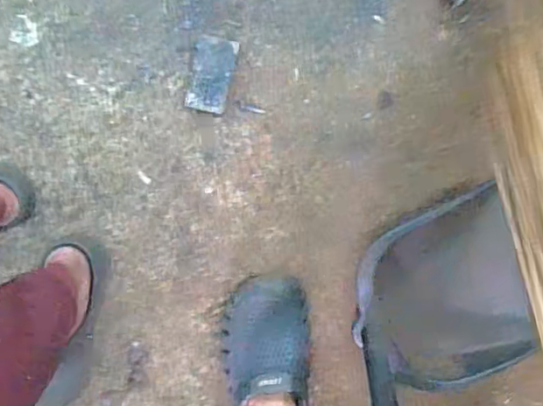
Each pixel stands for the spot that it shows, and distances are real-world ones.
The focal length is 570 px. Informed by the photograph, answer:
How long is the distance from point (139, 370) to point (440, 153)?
56.1 cm

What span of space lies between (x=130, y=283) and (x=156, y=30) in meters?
0.37

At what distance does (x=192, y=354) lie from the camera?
33.99 inches

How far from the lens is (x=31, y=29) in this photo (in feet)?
2.60

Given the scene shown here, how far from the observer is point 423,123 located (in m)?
0.84

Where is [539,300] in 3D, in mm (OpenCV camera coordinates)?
(210, 76, 443)

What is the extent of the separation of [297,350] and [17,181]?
46.7cm

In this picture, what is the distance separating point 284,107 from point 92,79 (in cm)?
27.5

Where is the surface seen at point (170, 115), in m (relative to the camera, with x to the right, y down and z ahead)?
(-0.145, -0.126, 0.809)

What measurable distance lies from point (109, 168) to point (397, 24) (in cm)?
45.9

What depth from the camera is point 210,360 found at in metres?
0.86

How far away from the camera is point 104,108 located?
809 mm

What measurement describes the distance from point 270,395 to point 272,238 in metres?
0.22

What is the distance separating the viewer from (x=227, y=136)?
0.81m

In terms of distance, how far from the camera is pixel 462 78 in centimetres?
82.9

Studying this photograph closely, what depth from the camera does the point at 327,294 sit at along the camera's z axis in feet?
2.82

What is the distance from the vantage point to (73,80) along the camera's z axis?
804 millimetres

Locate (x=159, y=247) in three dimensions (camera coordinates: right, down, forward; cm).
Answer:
(-16.6, 6.6, 83.9)
